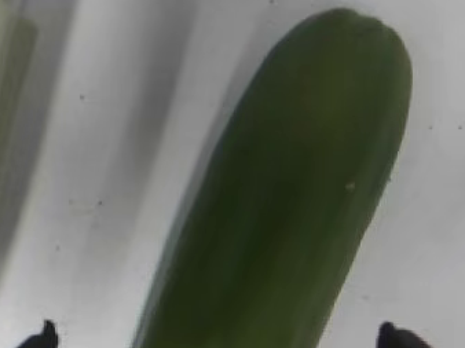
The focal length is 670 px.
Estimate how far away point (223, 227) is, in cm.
14.5
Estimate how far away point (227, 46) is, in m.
0.178
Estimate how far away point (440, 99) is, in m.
0.188
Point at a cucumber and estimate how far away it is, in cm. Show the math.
Position in the image: (264, 289)
Opposite edges: (156, 277), (318, 342)
Apparent size = sqrt((318 - 156)^2 + (342 - 277)^2) = 175 px
Physical size ≈ 4.2 cm
Depth = focal length * physical size / apparent size = 670 * 4.2 / 175 = 16.1 cm
